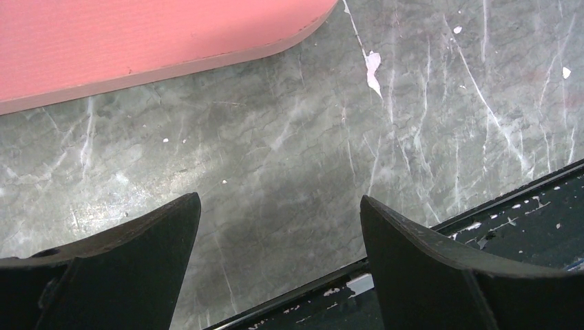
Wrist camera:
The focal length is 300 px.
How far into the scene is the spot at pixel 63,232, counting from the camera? 17.1 centimeters.
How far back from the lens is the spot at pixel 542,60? 24.7 centimeters.
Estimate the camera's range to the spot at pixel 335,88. 21.0 centimeters.
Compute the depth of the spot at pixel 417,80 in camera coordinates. 22.3 centimeters.
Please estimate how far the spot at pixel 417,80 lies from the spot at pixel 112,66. 20.2 centimeters.
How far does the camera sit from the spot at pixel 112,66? 15.6 centimeters.
